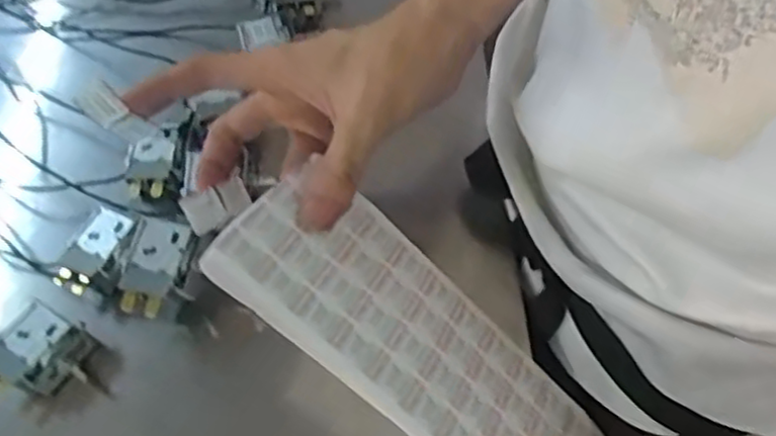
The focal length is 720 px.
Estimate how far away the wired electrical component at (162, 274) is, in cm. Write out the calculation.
Edges: (152, 216), (152, 319)
Real size ≈ 5.8 cm
Size in pixels = 319 - 216 = 103 px
Distance = focal length · real size / size in pixels = 720 · 5.8 / 103 = 40.5 cm
